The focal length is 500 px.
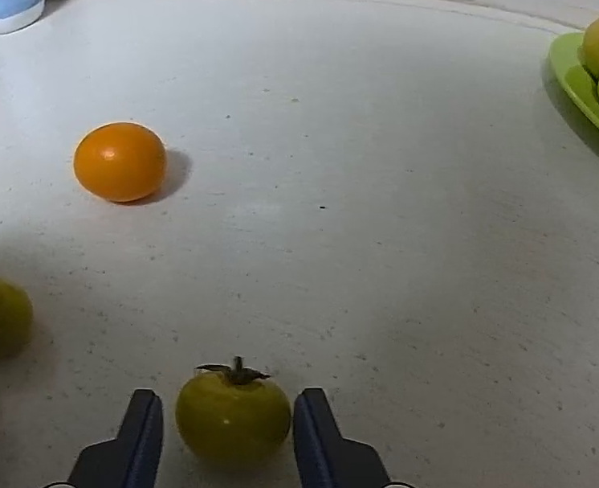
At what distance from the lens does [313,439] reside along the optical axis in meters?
0.10

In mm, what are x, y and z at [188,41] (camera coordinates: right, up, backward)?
(-70, 135, -304)

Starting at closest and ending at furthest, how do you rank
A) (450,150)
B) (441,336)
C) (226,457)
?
(226,457), (441,336), (450,150)

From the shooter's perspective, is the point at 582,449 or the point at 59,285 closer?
the point at 582,449

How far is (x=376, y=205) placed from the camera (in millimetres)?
202

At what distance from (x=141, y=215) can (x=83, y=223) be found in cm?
2.5

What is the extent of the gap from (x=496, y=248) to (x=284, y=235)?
3.36 inches

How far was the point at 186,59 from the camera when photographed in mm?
286

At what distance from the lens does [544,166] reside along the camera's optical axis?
22.8 centimetres

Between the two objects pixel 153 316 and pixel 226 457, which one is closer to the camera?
pixel 226 457

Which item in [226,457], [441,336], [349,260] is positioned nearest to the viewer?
[226,457]

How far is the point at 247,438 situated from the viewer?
0.11m

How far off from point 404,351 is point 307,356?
0.105 feet

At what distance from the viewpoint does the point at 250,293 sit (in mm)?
169

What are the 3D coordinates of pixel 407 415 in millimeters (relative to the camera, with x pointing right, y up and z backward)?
(34, -51, -141)

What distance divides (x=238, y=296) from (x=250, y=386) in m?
0.05

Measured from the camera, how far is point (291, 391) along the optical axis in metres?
0.14

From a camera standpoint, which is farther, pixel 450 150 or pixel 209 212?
pixel 450 150

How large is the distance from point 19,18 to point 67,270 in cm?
29.4

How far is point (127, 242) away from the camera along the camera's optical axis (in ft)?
0.60

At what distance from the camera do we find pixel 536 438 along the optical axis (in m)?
0.14

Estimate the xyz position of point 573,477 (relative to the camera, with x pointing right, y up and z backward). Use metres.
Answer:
(0.089, -0.070, -0.127)

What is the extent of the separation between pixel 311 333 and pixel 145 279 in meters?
0.06
